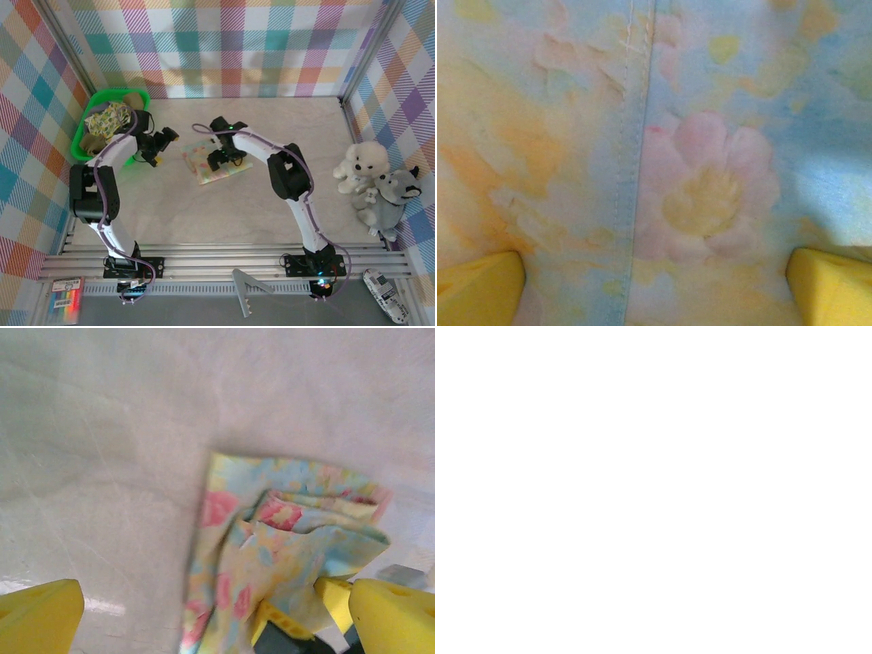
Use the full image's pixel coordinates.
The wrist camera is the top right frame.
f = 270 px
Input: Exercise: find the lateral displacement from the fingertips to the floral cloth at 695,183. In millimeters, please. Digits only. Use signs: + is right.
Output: +12
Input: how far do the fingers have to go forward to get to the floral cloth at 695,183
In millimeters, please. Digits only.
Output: 5
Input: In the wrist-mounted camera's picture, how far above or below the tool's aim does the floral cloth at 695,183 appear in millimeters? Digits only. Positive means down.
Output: -29
